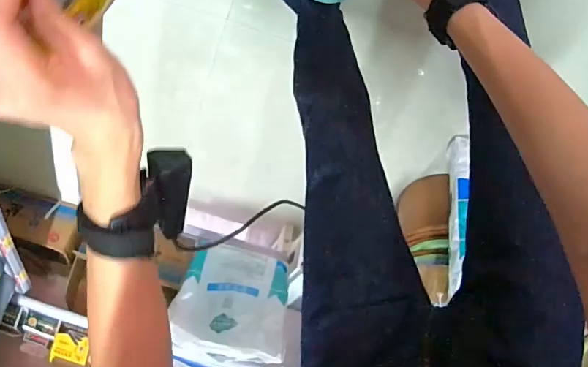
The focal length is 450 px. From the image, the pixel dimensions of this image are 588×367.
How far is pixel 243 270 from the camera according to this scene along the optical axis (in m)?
1.41

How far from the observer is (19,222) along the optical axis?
1.38 meters

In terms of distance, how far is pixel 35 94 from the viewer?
0.641 ft

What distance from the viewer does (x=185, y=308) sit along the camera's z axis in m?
1.33

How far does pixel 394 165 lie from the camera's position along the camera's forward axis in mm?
1329

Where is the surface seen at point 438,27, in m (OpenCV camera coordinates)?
(0.117, -0.124, 0.331)

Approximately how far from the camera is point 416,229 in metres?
1.34

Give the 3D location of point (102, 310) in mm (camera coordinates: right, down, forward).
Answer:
(-140, 93, 300)

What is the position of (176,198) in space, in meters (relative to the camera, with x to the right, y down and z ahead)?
(-0.090, 0.011, 0.339)

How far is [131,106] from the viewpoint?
10.02 inches

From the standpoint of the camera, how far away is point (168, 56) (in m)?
1.25

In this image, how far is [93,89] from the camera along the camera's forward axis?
0.741 feet
